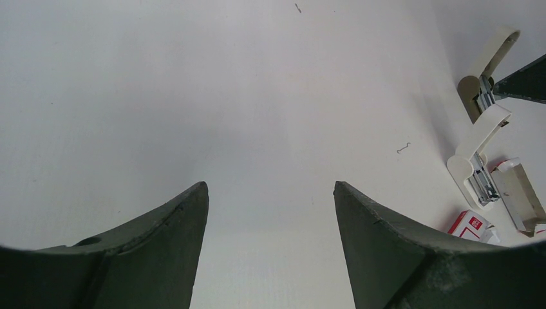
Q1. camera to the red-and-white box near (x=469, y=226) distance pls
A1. 25.9 cm.

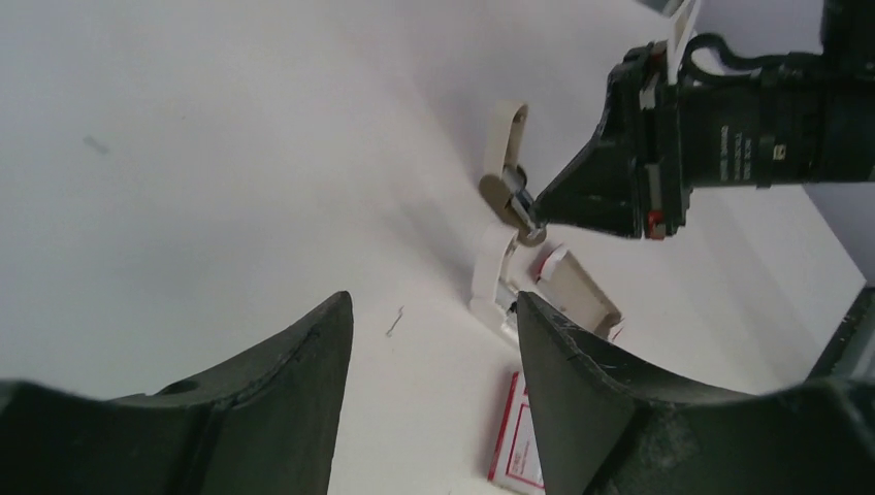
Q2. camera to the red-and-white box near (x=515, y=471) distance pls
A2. 25.4 cm.

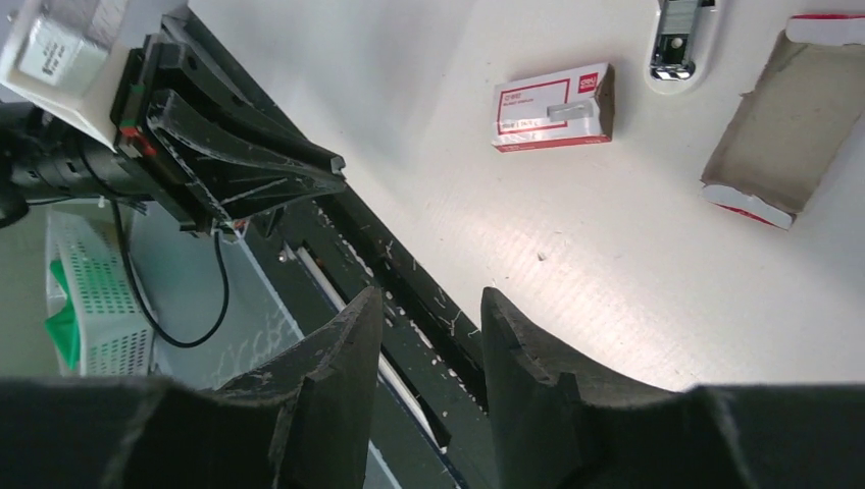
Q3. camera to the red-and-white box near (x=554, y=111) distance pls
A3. 23.3 cm.

